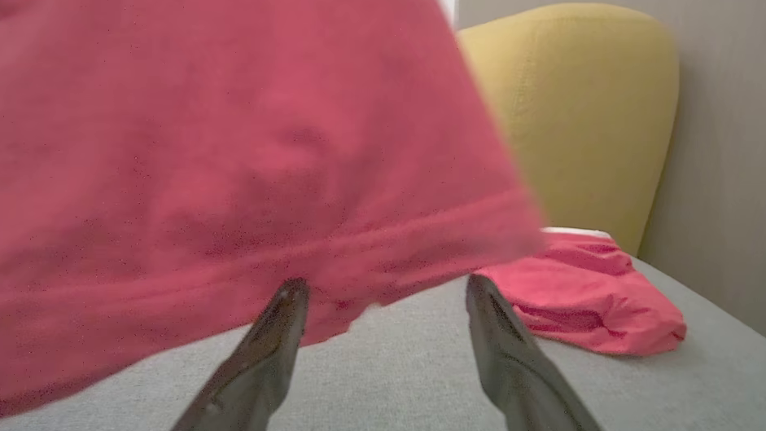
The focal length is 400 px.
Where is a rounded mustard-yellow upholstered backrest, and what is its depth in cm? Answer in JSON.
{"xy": [574, 61], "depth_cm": 57.2}
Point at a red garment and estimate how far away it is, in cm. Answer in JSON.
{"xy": [588, 304], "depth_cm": 30.8}
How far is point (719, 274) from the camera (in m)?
0.593
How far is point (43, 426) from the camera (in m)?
0.235
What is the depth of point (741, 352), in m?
0.316
